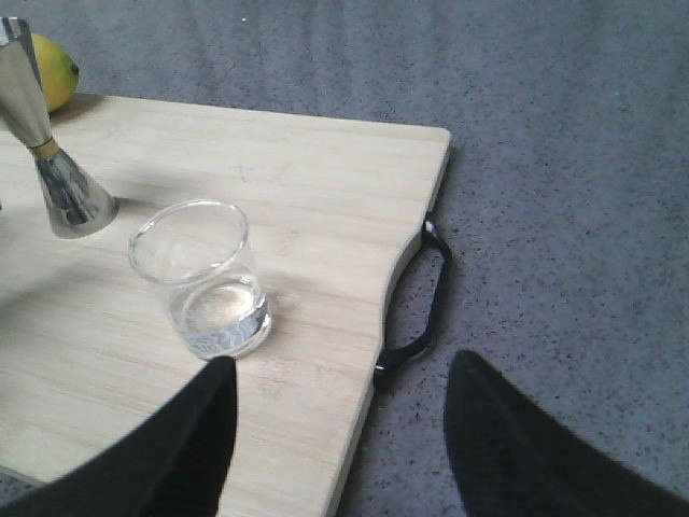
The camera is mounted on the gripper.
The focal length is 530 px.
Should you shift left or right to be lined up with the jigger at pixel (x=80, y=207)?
Looks like left.
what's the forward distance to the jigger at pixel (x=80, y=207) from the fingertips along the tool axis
It's 20.5 cm.
